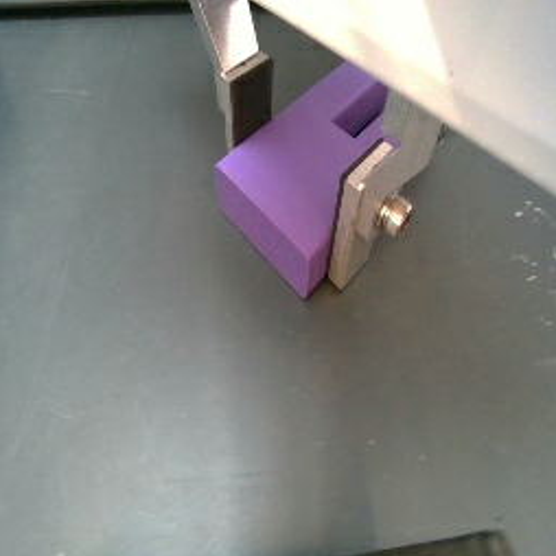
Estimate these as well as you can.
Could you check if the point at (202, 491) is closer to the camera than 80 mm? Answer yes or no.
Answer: No
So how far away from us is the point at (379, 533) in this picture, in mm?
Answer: Looks like 99 mm.
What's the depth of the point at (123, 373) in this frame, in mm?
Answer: 120 mm.
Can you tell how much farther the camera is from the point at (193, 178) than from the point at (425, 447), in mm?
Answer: About 55 mm further away.
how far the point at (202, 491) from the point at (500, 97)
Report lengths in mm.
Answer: Somewhere around 105 mm.
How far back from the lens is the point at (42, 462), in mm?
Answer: Around 106 mm.
